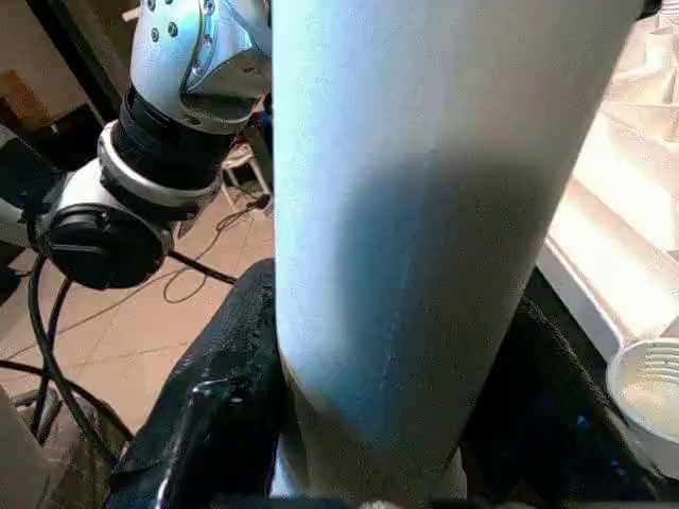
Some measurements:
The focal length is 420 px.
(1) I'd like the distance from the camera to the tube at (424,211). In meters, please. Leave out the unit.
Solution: 0.049
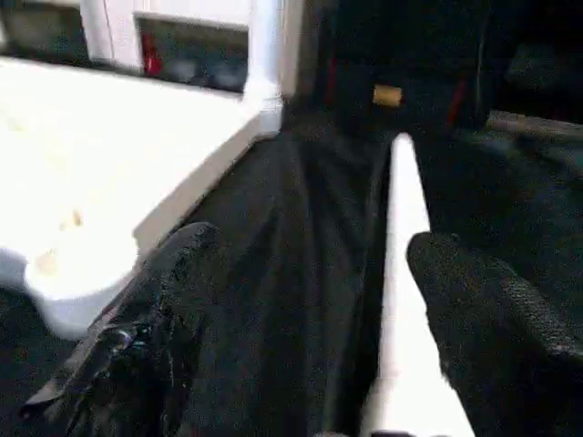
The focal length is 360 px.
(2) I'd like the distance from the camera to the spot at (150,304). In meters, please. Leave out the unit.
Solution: 0.069
